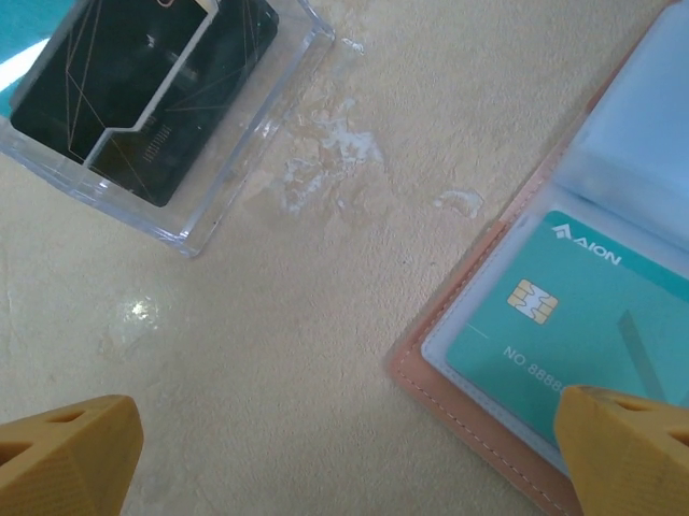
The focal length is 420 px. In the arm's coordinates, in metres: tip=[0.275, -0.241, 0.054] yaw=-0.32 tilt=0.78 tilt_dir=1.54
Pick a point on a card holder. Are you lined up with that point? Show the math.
Card holder: pixel (441, 390)
Spot straight below the gripper: (378, 400)
Offset right in the image ≈ 0.020 m
Offset up in the image ≈ 0.003 m
Image right, in the arm's axes = (cos(yaw), sin(yaw)) = (cos(-0.32), sin(-0.32)) = (0.949, -0.315)
Image up, in the arm's axes = (-sin(yaw), cos(yaw)) = (0.315, 0.949)
Move = offset right × image right + offset up × image up = 0.020 × (0.949, -0.315) + 0.003 × (0.315, 0.949) = (0.020, -0.003) m
Target = tip + move = (0.275, -0.241) + (0.020, -0.003) = (0.295, -0.244) m
Length of the move = √(0.020² + (-0.003)²) = 0.02022 m
Lined up (within 0.02 m)? 0.02022 ≥ 0.02, so no
